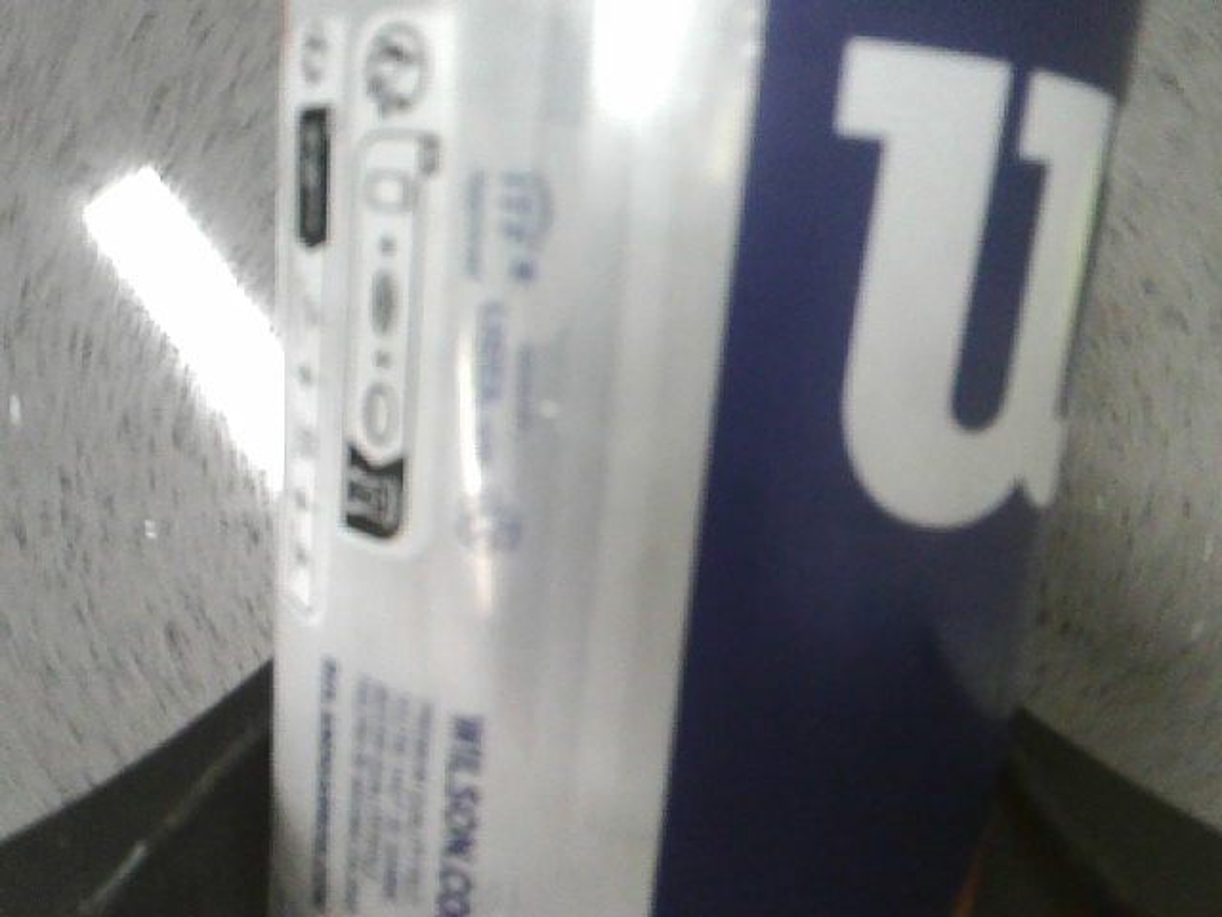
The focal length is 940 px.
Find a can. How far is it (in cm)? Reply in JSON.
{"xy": [680, 297], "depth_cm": 6.6}
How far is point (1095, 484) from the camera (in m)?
0.217
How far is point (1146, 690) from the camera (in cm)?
21.8
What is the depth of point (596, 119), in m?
0.065
